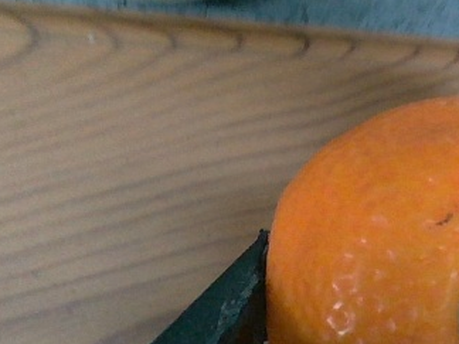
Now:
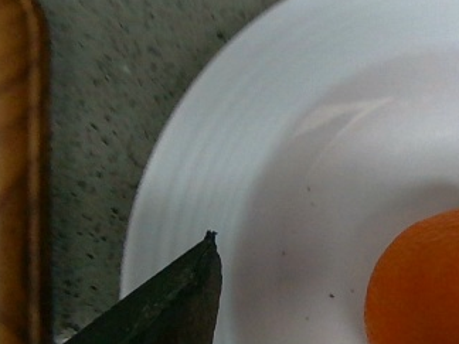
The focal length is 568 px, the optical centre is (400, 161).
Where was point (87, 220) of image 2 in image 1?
out of view
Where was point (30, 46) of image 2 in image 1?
out of view
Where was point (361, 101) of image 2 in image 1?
out of view
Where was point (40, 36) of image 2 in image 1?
out of view
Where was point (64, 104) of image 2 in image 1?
out of view
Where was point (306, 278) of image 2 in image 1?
out of view
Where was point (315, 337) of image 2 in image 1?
out of view
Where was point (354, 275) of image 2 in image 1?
out of view
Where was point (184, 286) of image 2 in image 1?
on the gripper
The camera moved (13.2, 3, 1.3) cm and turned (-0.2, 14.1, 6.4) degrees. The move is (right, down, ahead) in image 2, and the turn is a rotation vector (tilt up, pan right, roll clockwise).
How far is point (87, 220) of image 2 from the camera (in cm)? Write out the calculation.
In image 1: out of view, so can't triangulate
Depth by eye ≈ 18.0 cm
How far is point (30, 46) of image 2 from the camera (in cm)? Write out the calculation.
In image 1: out of view, so can't triangulate
Depth by eye ≈ 17.7 cm
